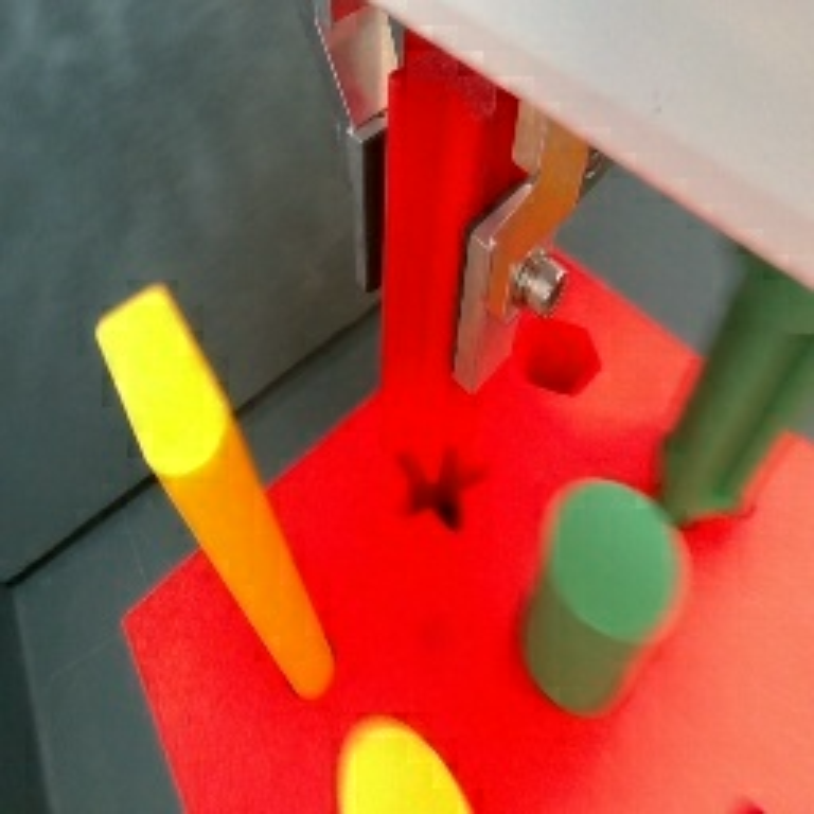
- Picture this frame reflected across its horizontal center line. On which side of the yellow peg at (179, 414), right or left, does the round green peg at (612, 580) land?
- Right
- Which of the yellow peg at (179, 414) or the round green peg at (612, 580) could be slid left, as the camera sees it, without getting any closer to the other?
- The yellow peg
